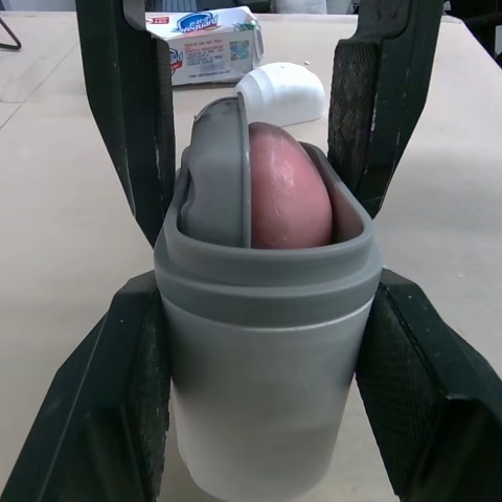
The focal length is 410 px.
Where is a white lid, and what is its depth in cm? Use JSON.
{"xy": [282, 92], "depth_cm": 27.7}
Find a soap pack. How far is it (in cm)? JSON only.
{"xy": [206, 47], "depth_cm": 31.3}
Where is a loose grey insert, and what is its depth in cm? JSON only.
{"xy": [214, 178], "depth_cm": 7.0}
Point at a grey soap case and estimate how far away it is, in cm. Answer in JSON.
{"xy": [268, 397], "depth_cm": 7.3}
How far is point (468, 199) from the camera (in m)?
0.232
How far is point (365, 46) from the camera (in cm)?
8.1
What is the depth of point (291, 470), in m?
0.089
